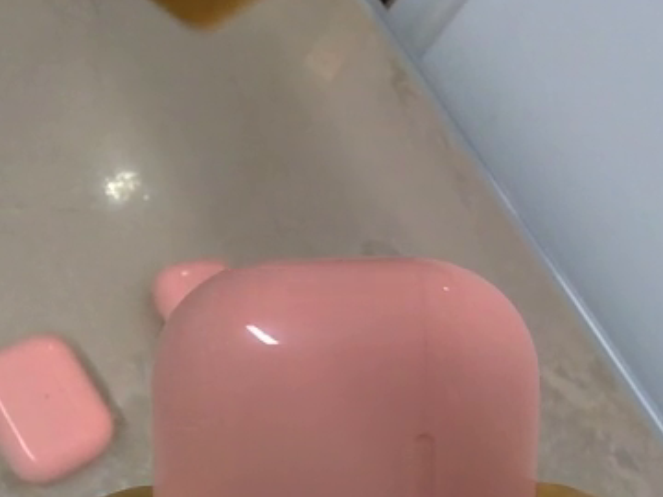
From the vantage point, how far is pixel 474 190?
0.568m

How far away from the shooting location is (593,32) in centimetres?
59.4

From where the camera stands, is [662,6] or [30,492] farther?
[662,6]

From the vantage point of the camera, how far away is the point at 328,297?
7.7 centimetres

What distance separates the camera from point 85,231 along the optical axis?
0.376m

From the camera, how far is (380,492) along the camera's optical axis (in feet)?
0.247

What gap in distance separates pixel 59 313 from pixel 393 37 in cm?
40.5

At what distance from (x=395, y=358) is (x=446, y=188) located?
486 mm

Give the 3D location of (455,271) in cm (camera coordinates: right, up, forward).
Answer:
(1.4, -0.3, 8.3)

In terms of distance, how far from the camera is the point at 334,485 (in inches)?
2.95

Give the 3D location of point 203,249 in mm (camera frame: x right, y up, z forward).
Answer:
(-71, -1, 407)

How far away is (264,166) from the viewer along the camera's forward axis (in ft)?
1.532

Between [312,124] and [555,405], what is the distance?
0.255 metres

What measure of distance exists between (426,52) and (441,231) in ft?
0.911

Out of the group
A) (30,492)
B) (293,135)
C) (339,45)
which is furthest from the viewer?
(339,45)

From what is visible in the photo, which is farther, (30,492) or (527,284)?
(527,284)

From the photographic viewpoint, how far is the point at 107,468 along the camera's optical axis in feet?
1.038

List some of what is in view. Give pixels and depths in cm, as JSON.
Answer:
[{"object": "charging case", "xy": [345, 490], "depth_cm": 7.5}]
